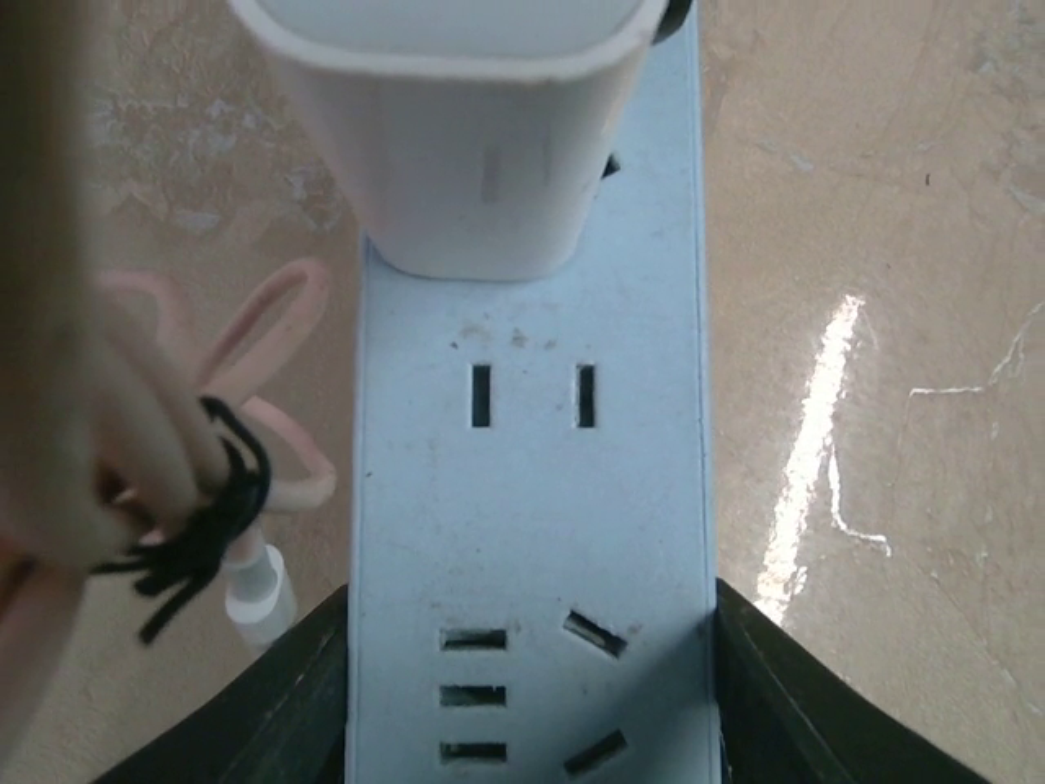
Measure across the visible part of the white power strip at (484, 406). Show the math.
True span ≈ 4.2 cm
Edges: (356, 409), (707, 402)
Span in pixels = √((707 - 356)² + (409 - 402)²) = 351 px
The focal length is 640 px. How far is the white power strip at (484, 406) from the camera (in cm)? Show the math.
Depth = focal length · true span / span in pixels = 640 · 4.2 / 351 = 7.7 cm
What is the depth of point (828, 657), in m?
0.164
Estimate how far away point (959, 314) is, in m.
0.190
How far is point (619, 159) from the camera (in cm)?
8.0
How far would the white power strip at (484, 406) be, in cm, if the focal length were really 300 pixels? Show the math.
Depth = focal length · true span / span in pixels = 300 · 4.2 / 351 = 3.6 cm
